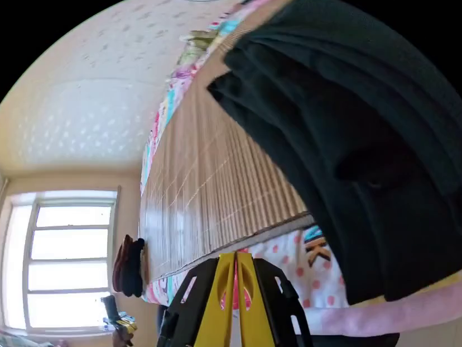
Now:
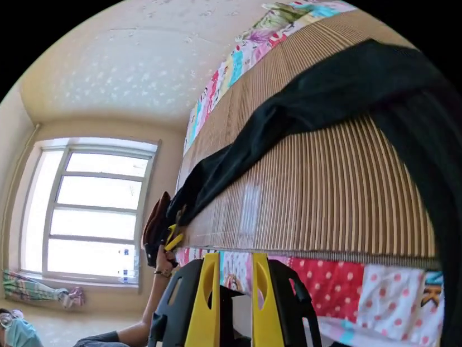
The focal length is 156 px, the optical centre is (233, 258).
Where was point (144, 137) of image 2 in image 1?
[104, 186]
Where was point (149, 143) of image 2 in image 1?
[110, 190]
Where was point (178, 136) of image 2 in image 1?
[134, 180]
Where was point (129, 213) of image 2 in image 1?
[100, 261]
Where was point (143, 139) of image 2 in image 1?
[104, 188]
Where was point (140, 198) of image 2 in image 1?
[108, 245]
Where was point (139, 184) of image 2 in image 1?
[105, 231]
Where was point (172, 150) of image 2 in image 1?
[130, 194]
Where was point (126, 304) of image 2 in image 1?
out of view
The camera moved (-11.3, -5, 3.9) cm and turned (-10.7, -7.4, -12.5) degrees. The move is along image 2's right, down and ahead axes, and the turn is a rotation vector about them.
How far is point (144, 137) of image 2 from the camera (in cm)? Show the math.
In image 1: (104, 186)
Lens distortion: too large to triangulate
Depth ≈ 147.5 cm
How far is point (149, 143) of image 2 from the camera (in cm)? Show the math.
In image 1: (110, 190)
Lens distortion: too large to triangulate
Depth ≈ 152.0 cm
